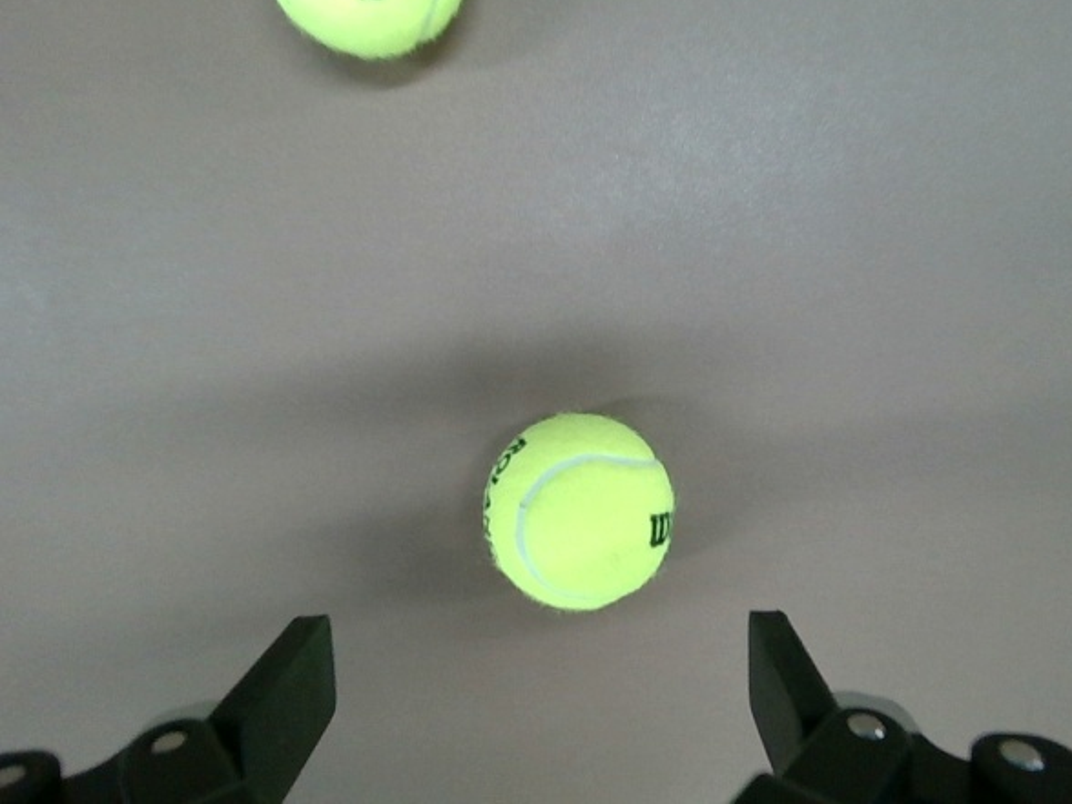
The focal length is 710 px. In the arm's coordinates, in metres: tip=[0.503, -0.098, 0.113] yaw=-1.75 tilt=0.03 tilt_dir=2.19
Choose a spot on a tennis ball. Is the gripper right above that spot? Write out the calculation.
Tennis ball: at (577, 504)
Spot straight below the gripper: (555, 529)
Gap right in the image ≈ 0.007 m
Gap up in the image ≈ 0.008 m
Image right, in the arm's axes = (cos(yaw), sin(yaw)) = (cos(-1.75), sin(-1.75)) = (-0.178, -0.984)
Image up, in the arm's axes = (-sin(yaw), cos(yaw)) = (0.984, -0.178)
Move = gap right * image right + gap up * image up = 0.007 * (-0.178, -0.984) + 0.008 * (0.984, -0.178) = (0.007, -0.008) m
Goal = tip + move = (0.503, -0.098) + (0.007, -0.008) = (0.510, -0.106) m
Length of the move = sqrt(0.007^2 + (-0.008)^2) = 0.011 m
Lined up (within 0.02 m)? 0.011 < 0.02, so yes
